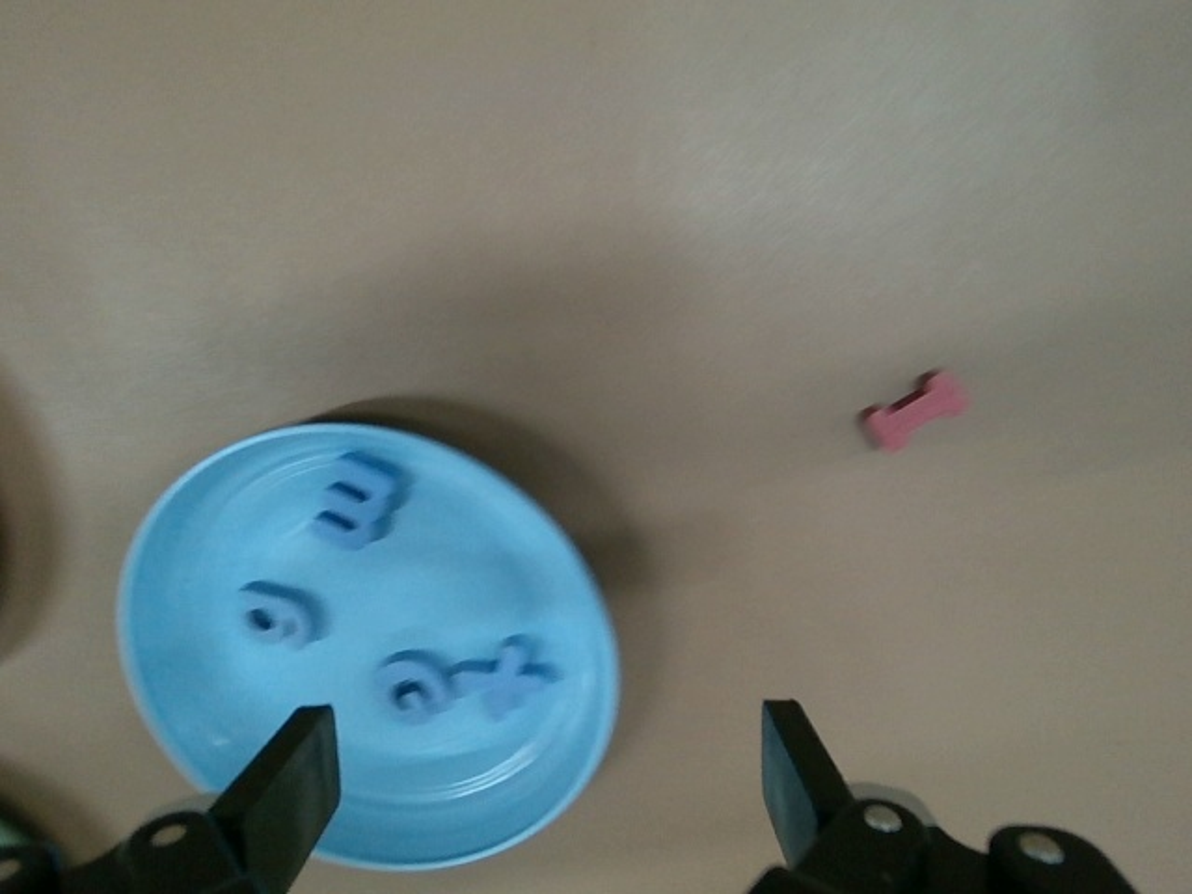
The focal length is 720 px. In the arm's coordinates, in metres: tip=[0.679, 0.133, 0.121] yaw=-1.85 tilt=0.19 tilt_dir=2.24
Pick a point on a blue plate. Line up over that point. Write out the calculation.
Blue plate: pixel (358, 568)
Where the gripper would land: (604, 517)
Gap right in the picture ≈ -0.100 m
Gap up in the picture ≈ -0.024 m
Picture right, in the arm's axes = (cos(yaw), sin(yaw)) = (cos(-1.85), sin(-1.85)) = (-0.276, -0.961)
Picture up, in the arm's axes = (-sin(yaw), cos(yaw)) = (0.961, -0.276)
Move = gap right × picture right + gap up × picture up = -0.100 × (-0.276, -0.961) + (-0.024) × (0.961, -0.276) = (0.005, 0.103) m
Goal = tip + move = (0.679, 0.133) + (0.005, 0.103) = (0.684, 0.236) m
Length of the move = √(0.005² + 0.103²) = 0.103 m
Lined up before the move (within 0.02 m)? 0.103 ≥ 0.02, so no
